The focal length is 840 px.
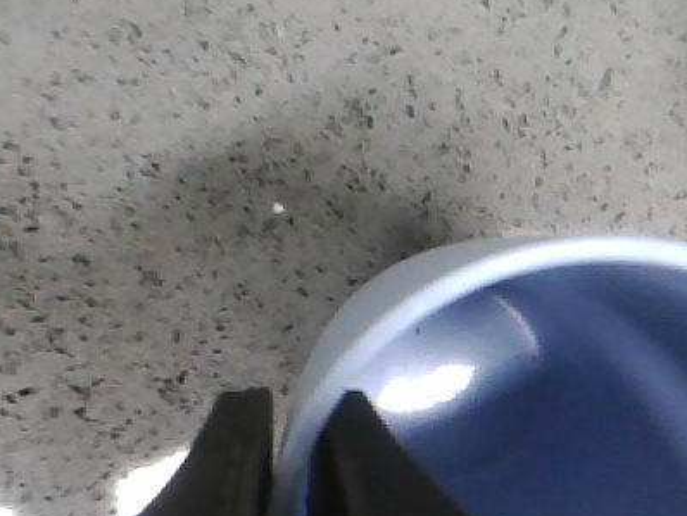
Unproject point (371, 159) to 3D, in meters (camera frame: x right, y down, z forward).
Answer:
(0.007, -0.023, 0.201)

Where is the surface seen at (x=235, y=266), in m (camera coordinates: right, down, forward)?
(-0.025, 0.002, 0.192)

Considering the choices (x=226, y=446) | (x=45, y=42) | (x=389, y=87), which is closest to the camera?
(x=226, y=446)

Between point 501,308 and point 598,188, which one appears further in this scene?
point 598,188

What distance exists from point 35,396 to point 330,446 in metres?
0.103

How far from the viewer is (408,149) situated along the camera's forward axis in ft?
0.668

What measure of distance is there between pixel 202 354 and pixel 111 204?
39 millimetres

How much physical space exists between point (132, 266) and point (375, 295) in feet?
0.239

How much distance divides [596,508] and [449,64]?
10.5 cm

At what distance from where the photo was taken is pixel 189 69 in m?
0.189

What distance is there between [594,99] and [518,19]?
2.8cm

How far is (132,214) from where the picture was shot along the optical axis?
0.610 feet

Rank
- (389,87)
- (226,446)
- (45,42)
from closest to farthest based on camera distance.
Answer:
(226,446)
(45,42)
(389,87)

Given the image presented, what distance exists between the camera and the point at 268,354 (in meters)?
0.195

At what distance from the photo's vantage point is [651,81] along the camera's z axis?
0.221 meters

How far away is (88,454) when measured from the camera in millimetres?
184

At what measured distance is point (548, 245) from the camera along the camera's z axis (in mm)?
108

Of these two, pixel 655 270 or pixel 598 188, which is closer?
pixel 655 270

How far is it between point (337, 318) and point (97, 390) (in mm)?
67

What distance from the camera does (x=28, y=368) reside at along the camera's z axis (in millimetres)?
180

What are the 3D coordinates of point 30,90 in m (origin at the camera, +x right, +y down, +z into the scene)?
(-0.068, -0.036, 0.180)

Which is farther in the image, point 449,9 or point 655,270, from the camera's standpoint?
point 449,9

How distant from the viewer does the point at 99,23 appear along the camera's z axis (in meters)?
0.184
